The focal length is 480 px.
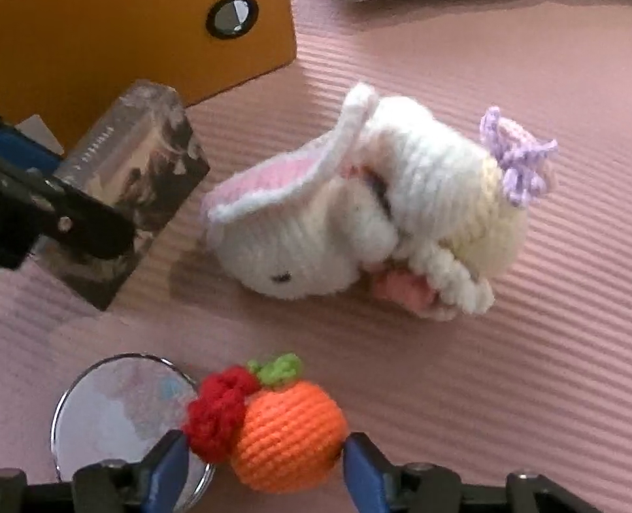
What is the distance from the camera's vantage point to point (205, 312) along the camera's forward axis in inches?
8.12

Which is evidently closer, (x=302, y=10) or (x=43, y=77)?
(x=43, y=77)

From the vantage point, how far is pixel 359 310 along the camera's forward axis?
0.649ft

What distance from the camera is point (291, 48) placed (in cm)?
25.8

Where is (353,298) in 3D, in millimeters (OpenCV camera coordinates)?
(16, 17, 200)

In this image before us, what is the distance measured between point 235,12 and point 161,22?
38 millimetres

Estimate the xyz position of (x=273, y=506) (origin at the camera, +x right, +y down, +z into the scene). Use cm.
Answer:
(-1.6, 9.8, 17.0)

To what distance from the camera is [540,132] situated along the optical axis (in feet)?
0.748

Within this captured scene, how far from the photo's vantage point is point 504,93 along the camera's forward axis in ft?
0.793

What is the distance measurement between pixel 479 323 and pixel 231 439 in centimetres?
11.5

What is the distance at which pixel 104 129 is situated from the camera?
0.587 ft

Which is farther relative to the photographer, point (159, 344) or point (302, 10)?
point (302, 10)

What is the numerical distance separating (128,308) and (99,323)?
0.68 inches

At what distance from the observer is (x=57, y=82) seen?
0.661 feet

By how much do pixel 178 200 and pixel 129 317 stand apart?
6.0 centimetres

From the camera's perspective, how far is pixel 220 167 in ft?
0.780

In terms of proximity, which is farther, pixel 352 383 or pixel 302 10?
pixel 302 10
